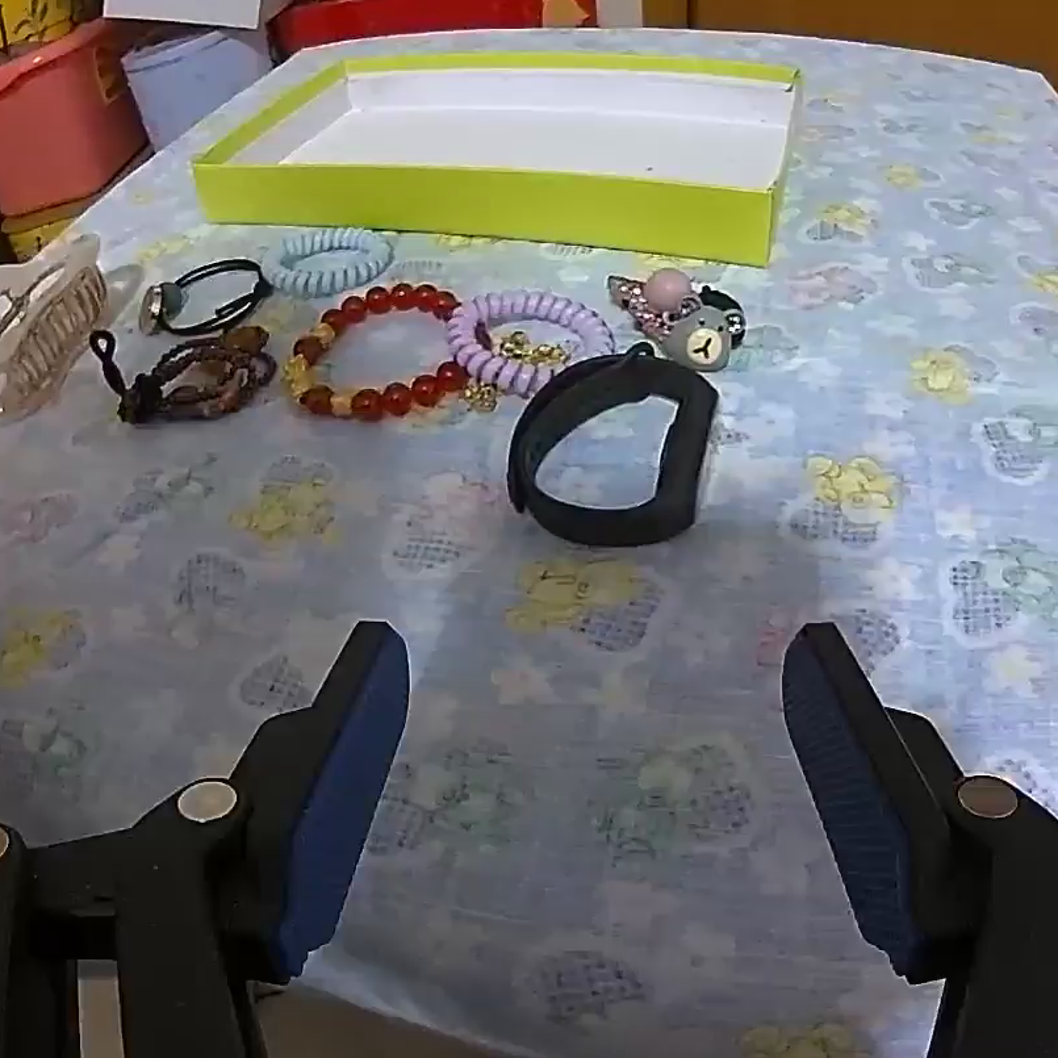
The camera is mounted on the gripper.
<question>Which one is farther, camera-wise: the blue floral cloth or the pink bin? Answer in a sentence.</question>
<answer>The pink bin is further away.</answer>
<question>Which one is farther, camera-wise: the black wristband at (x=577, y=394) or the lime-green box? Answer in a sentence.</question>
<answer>The lime-green box is further away.</answer>
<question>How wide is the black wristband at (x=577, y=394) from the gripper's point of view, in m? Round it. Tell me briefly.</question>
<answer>0.05 metres</answer>
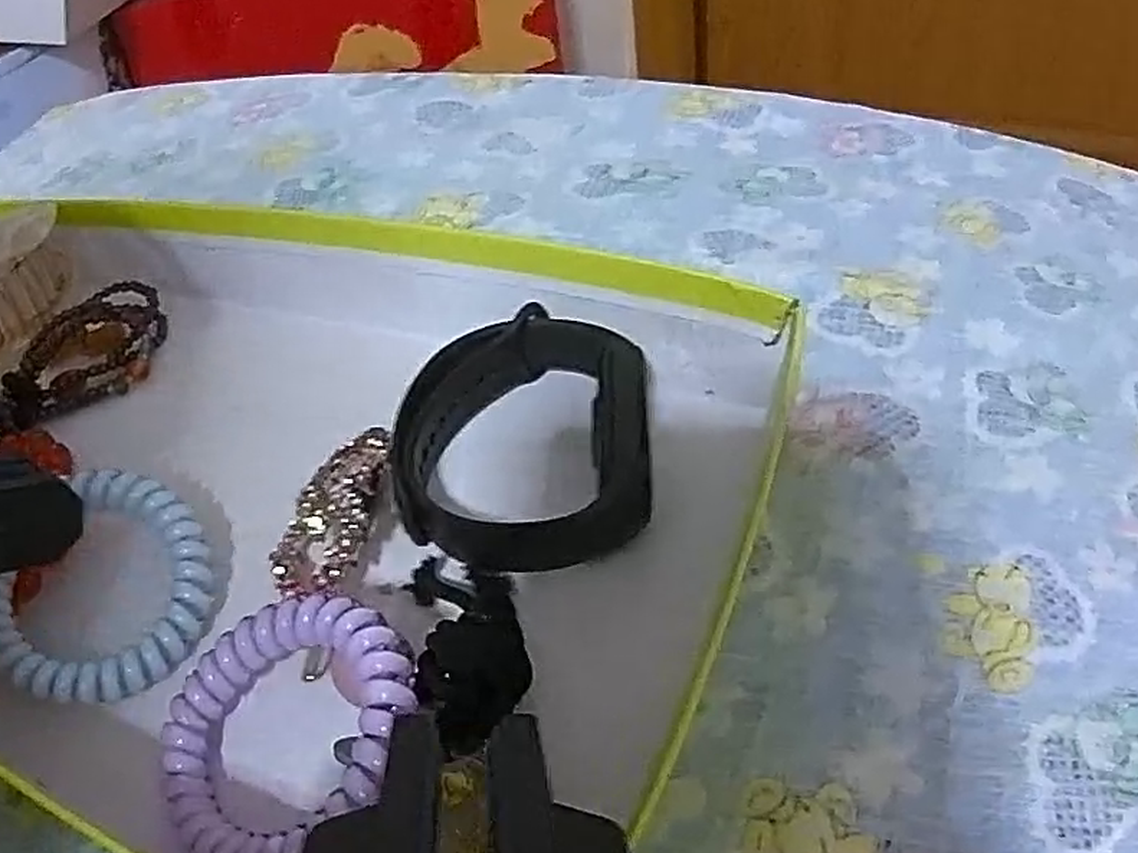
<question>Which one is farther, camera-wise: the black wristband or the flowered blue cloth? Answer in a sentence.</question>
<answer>The black wristband is further away.</answer>
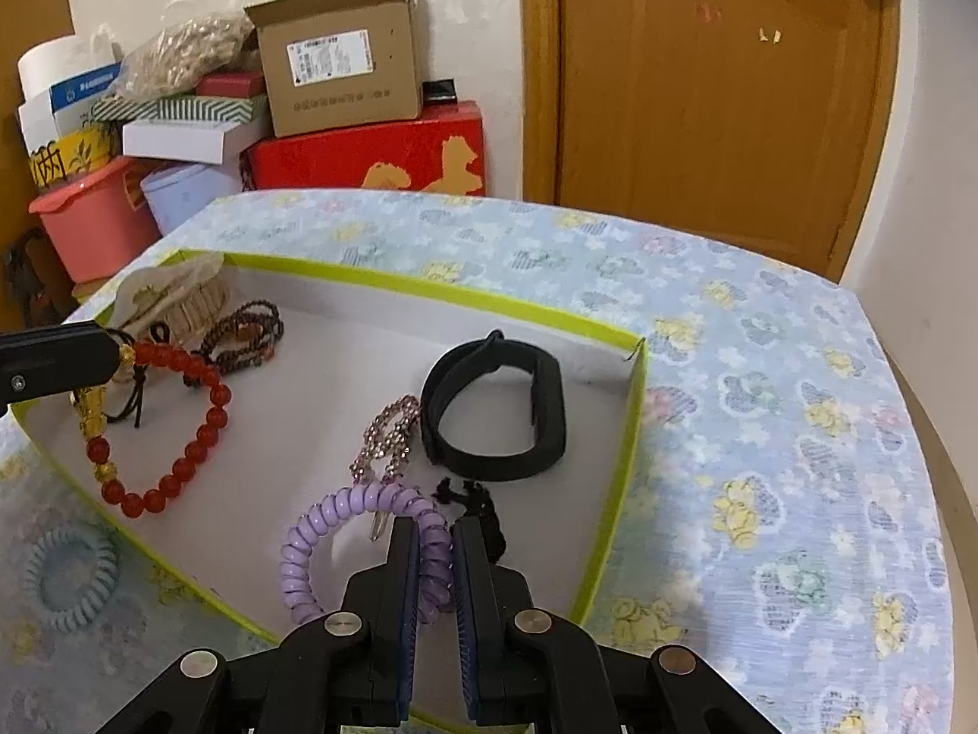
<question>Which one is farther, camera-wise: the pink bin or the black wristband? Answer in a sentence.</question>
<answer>The pink bin is further away.</answer>
